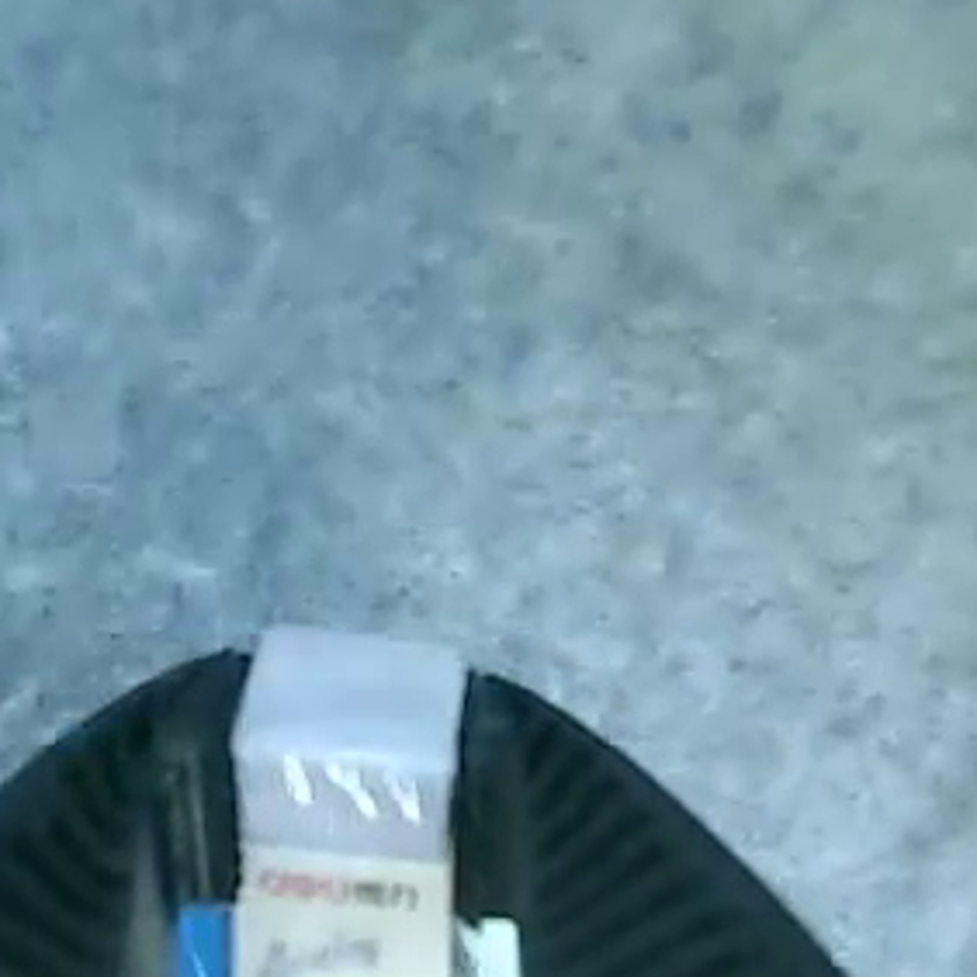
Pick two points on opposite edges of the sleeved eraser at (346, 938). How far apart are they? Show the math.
Real size: about 1.7 cm
Endpoints: (235, 936), (453, 941)
Size in the image = sqrt((453 - 235)^2 + (941 - 936)^2) = 218 px
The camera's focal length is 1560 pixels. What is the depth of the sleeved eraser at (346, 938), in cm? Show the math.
Depth = focal length * real size / size in the image = 1560 * 1.7 / 218 = 12.2 cm
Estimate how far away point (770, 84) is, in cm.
17.2
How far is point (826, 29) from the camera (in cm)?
17.1
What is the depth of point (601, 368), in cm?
17.7
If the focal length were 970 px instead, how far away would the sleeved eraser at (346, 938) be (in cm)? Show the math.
Depth = focal length * real size / size in the image = 970 * 1.7 / 218 = 7.6 cm
